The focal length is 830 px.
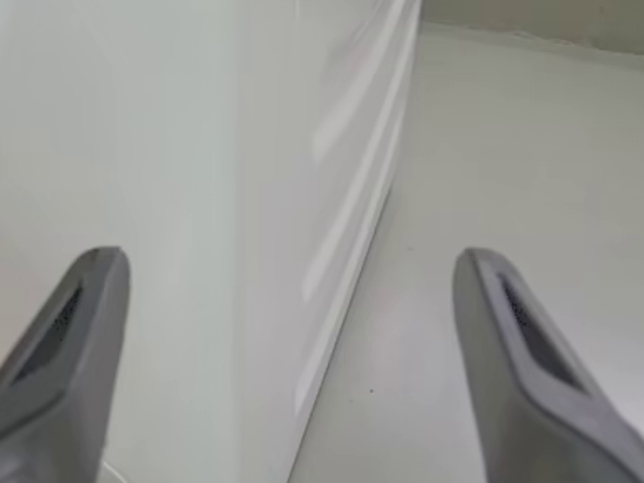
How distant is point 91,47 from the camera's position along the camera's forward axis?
229mm

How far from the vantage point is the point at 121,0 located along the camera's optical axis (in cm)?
21.6

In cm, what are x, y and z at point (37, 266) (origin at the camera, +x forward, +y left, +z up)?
(30.5, 10.8, -1.0)

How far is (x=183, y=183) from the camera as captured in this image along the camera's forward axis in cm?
25.5

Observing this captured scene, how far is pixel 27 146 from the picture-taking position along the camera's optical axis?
0.865ft

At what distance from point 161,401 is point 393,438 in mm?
261

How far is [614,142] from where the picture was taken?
0.84m

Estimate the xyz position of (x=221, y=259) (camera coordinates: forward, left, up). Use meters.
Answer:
(0.273, 0.034, -0.006)

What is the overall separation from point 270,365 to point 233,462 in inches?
1.68

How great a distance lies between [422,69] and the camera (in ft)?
2.97

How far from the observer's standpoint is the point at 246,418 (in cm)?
34.0

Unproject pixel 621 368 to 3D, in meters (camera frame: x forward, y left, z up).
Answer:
(0.625, -0.214, -0.090)

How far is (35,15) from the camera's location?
22.7 cm

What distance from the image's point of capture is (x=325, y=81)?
331 millimetres

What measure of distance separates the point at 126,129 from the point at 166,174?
19 mm
